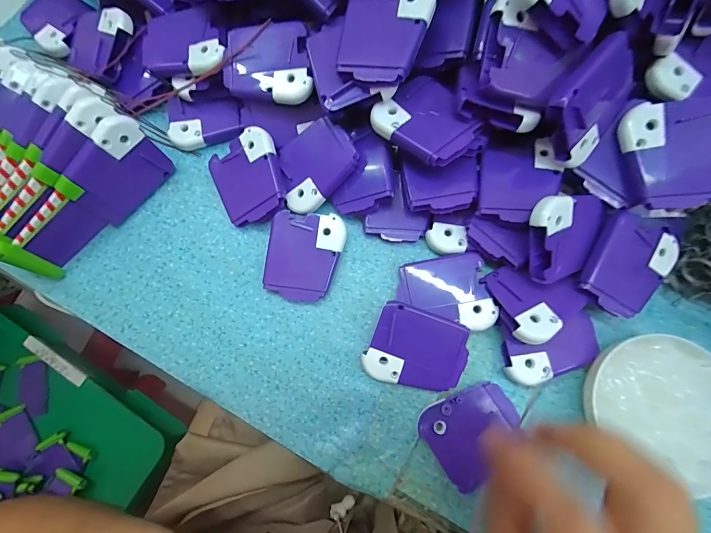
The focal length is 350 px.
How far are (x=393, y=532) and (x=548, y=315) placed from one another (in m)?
0.253

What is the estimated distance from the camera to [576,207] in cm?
21.1

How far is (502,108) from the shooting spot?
20.9 cm

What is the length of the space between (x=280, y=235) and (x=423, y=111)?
12.5 centimetres

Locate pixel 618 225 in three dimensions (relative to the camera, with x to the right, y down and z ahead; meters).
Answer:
(0.164, -0.025, 0.217)

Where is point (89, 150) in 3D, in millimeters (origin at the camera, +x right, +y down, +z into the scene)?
(-171, -75, 225)

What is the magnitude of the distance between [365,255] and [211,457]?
0.240 metres

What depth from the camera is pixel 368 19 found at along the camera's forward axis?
21.3 centimetres

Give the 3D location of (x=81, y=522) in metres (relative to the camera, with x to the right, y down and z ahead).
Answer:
(-0.142, 0.133, 0.180)

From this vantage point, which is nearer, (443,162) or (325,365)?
(443,162)

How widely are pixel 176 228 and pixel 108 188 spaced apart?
49 millimetres

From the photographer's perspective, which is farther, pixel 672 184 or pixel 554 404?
pixel 554 404

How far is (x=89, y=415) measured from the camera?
0.507 meters

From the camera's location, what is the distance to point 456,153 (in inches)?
8.51

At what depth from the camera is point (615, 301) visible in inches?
8.85

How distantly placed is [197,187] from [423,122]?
17.4cm

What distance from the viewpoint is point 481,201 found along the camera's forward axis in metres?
0.228

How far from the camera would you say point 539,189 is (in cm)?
22.5

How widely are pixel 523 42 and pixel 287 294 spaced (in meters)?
0.206

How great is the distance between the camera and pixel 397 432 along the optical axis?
9.00 inches

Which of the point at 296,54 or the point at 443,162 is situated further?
the point at 296,54
